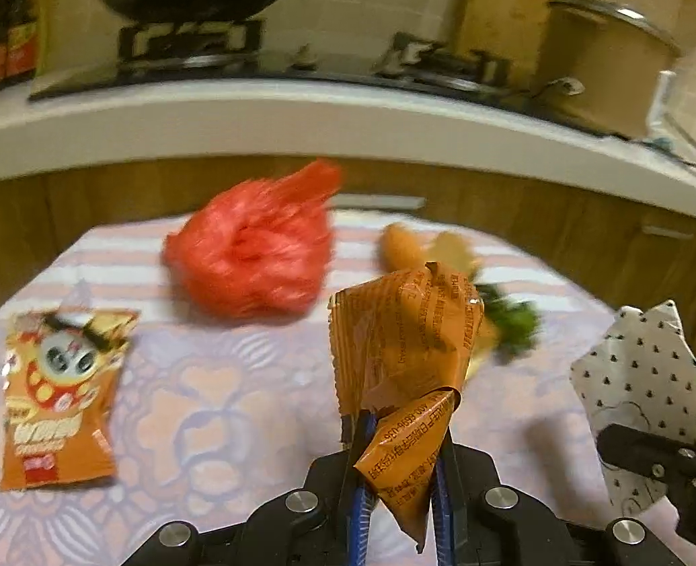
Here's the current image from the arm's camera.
Ranking pixel (588, 314) and pixel (448, 198) by depth, the farther comes out as pixel (448, 198).
Measured point to point, pixel (356, 153) and pixel (448, 198) are 11.6 cm apart.
Along the camera's viewing axis, pixel (154, 443) is 17.1 cm out.
